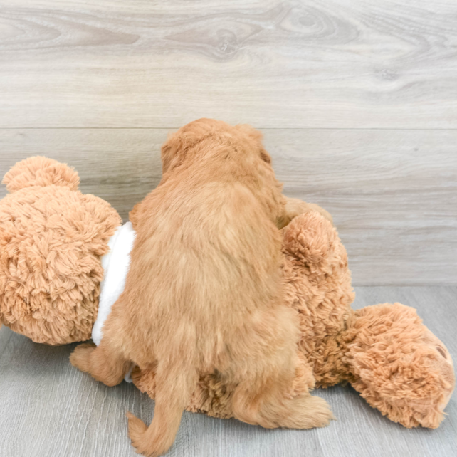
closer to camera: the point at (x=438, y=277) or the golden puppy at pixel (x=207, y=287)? The golden puppy at pixel (x=207, y=287), by the look of it.
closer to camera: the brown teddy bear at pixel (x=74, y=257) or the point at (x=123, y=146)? The brown teddy bear at pixel (x=74, y=257), by the look of it.
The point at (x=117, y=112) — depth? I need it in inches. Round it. Estimated at 27 in.
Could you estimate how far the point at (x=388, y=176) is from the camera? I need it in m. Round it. I'd estimate 0.72 m.
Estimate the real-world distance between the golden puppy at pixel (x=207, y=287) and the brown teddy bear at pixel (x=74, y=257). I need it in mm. Around 148 mm, point to point.
